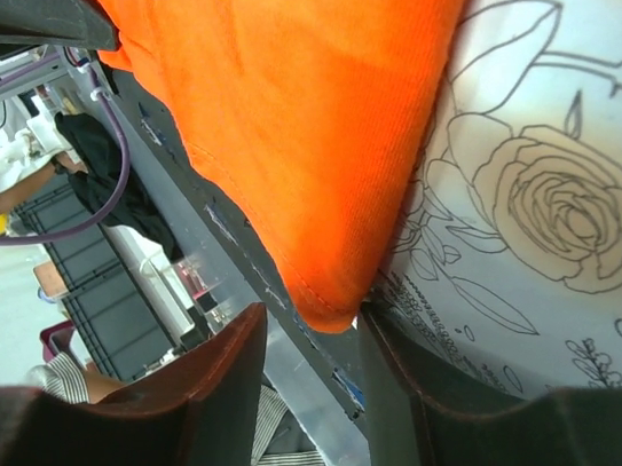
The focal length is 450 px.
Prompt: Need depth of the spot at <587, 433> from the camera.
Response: Approx. 1.2 in

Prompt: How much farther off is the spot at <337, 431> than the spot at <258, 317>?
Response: Approx. 9.5 in

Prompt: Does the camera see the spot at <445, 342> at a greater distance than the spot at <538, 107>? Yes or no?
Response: Yes

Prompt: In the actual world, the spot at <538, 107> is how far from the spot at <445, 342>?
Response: Approx. 2.9 in

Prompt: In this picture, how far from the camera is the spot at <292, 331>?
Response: Approx. 11.2 in

